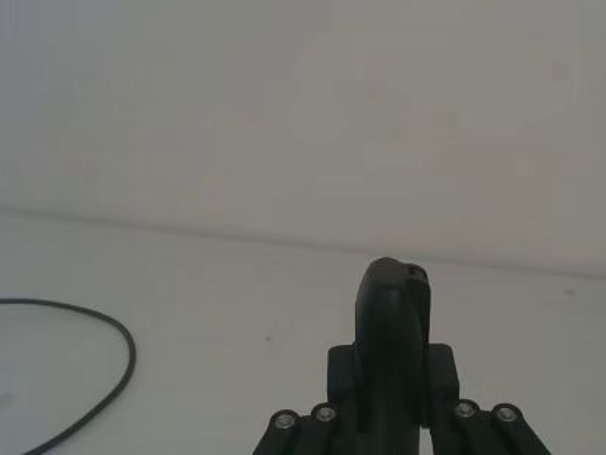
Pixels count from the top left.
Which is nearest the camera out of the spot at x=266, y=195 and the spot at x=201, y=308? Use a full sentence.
From the camera's viewpoint, the closer of the spot at x=266, y=195 and the spot at x=201, y=308 is the spot at x=201, y=308.
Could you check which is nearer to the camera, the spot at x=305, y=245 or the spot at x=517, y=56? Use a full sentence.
Of the spot at x=305, y=245 and the spot at x=517, y=56, the one in front from the camera's view is the spot at x=517, y=56.
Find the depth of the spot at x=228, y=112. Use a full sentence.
The spot at x=228, y=112 has a depth from the camera of 616 mm.
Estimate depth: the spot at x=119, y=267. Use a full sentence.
As far as I can tell, the spot at x=119, y=267 is 612 mm from the camera.
